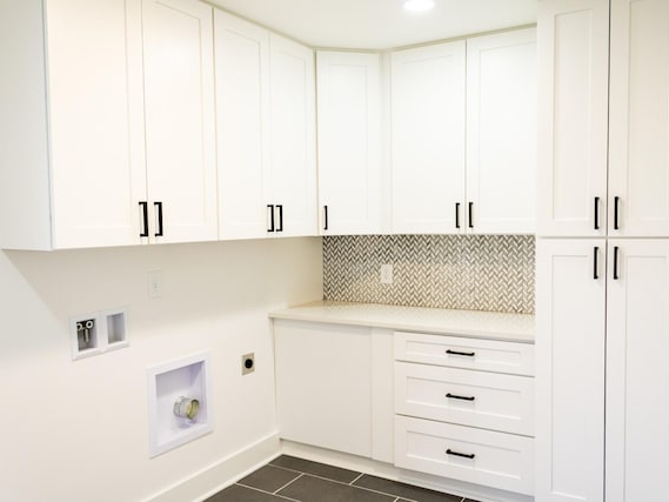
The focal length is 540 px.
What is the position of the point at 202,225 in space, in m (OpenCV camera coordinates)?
(-0.59, -0.12, 2.44)

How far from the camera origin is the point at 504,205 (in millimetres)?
2826

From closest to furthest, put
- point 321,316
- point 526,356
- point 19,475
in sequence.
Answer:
point 19,475
point 526,356
point 321,316

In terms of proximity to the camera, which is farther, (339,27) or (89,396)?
(339,27)

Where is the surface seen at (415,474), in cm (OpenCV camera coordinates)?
(44, 120, 289)

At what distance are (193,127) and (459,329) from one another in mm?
1586

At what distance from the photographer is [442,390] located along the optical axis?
2.76m

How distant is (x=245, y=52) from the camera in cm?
265

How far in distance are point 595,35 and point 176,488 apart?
280cm

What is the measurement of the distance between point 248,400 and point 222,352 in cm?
36

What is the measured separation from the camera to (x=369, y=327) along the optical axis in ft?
9.72

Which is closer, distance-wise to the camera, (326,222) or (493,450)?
(493,450)

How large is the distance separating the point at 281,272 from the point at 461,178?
49.5 inches

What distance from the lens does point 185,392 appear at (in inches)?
111

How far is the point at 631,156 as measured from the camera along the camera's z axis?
7.19 ft

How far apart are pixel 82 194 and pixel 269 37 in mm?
1372

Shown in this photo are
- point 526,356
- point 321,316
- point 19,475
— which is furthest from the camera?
point 321,316

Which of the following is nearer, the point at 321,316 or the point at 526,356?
the point at 526,356

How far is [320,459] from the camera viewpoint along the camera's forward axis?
3.22m

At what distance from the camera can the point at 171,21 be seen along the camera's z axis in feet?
7.41

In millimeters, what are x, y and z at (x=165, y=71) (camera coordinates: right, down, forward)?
(-695, -739, 2243)

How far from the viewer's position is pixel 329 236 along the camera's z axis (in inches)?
150

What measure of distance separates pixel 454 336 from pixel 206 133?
5.09 ft
